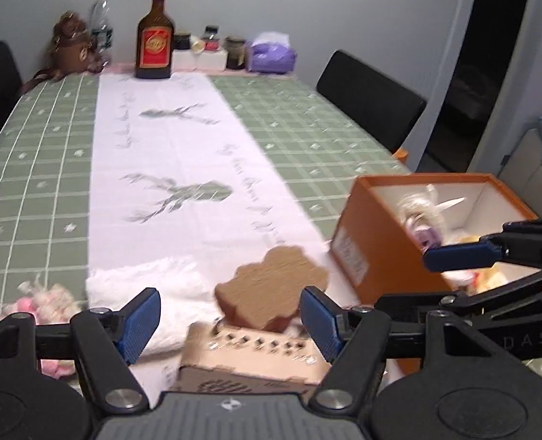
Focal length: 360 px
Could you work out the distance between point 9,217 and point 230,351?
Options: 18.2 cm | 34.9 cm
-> 34.9 cm
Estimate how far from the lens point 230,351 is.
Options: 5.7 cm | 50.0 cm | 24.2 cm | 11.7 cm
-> 24.2 cm
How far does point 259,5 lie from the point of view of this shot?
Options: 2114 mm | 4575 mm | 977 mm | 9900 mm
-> 977 mm
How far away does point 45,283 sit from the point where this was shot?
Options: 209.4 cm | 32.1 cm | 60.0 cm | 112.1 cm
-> 32.1 cm
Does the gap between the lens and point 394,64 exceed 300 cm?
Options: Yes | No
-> No
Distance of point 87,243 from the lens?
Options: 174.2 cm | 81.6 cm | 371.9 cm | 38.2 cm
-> 38.2 cm
